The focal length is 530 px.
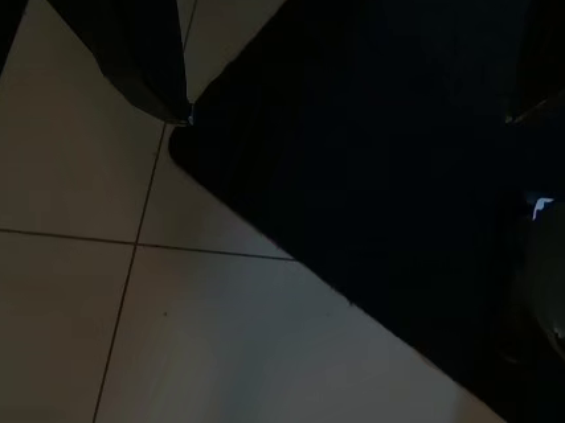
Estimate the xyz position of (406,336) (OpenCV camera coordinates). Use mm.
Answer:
(136, 136, 575)

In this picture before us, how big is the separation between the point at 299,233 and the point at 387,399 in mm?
208

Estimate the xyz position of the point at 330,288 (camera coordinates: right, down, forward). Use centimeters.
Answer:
(5.5, 8.9, 61.1)

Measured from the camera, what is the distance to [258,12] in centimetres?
76.1

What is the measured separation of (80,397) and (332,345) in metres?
0.32

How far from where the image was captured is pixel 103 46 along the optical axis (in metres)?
0.08

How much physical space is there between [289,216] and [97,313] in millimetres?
281

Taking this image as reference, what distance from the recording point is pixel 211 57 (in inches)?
29.63

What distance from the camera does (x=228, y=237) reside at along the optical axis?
2.169 ft

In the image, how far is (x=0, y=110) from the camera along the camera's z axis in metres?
0.84

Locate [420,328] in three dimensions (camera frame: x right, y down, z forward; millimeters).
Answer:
(149, 127, 571)

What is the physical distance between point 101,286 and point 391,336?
1.242 feet

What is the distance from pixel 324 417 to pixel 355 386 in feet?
0.15

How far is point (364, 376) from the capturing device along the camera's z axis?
23.07 inches

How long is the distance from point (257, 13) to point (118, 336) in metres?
0.49

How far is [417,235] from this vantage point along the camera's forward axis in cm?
59.8

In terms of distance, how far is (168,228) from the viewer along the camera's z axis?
68.7 cm

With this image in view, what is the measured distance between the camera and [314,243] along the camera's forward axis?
24.57 inches
